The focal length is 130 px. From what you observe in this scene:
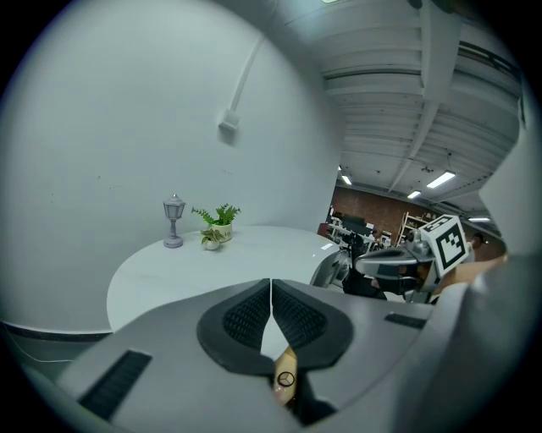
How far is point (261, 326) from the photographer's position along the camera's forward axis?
0.283 ft

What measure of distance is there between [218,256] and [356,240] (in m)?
1.616

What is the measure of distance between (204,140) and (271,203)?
639 millimetres

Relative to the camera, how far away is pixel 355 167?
3786mm

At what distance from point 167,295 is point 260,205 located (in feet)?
2.541

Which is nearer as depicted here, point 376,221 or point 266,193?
point 266,193

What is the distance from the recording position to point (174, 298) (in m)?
0.221

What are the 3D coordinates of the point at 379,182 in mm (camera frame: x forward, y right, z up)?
(4028, 4229, 1362)

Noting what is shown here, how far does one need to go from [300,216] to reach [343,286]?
121.7 centimetres

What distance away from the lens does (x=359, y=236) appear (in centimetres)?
140.2

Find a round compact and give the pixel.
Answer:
(285, 380)

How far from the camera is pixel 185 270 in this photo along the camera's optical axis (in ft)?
1.056

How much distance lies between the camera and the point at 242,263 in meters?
0.441

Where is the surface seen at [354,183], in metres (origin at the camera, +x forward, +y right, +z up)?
(4.767, 3.501, 1.402)

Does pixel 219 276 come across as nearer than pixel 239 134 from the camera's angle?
Yes

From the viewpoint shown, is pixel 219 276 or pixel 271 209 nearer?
pixel 219 276

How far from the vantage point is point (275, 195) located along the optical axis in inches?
40.20

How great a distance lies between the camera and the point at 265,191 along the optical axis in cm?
92.5
